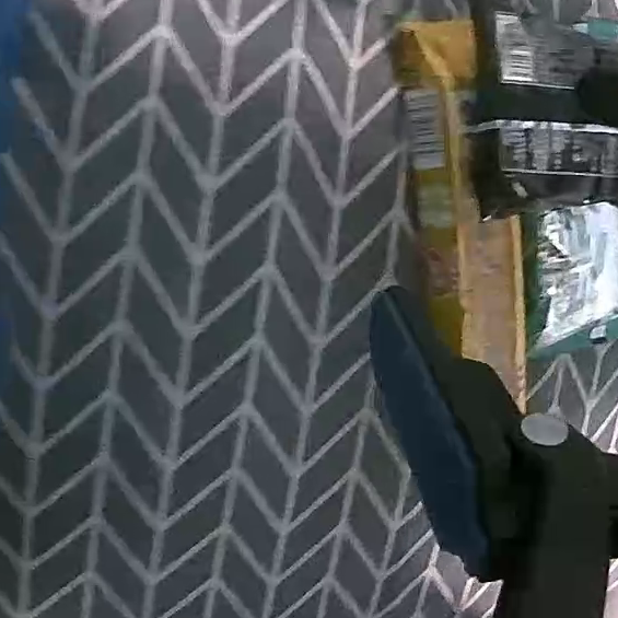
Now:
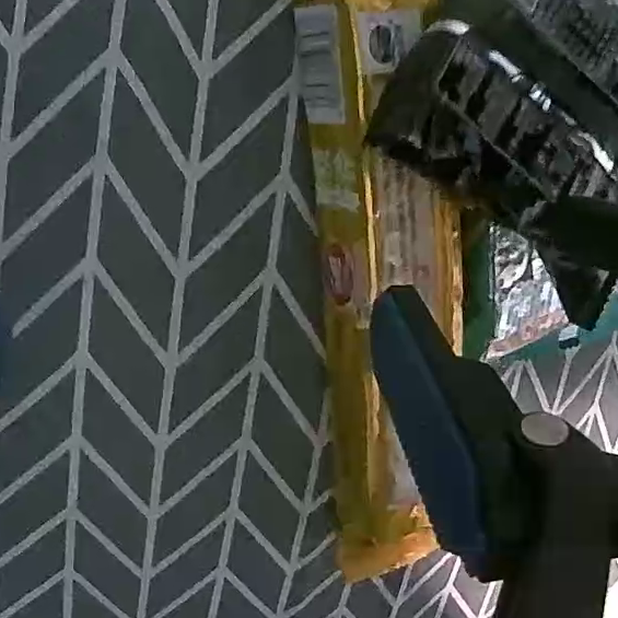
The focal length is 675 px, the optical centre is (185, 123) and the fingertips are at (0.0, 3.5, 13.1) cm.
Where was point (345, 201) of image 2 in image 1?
[443, 220]
